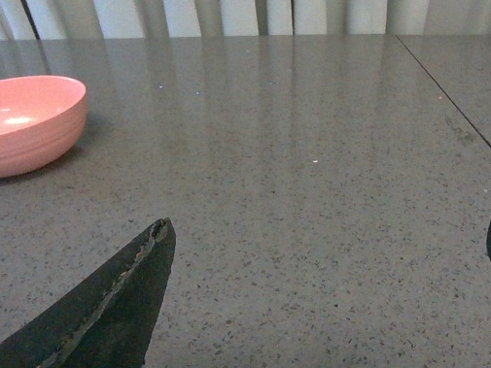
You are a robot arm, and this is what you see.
Q: how far is the bowl at [18, 144] off the gripper centerline, left or right?
1) right by 0.215 metres
2) left by 0.215 metres
A: 2) left by 0.215 metres
Q: If the end effector travels 0.09 metres straight along where it's pointed, does it stop short of the bowl at [18, 144]?
1) Yes
2) No
A: 1) Yes
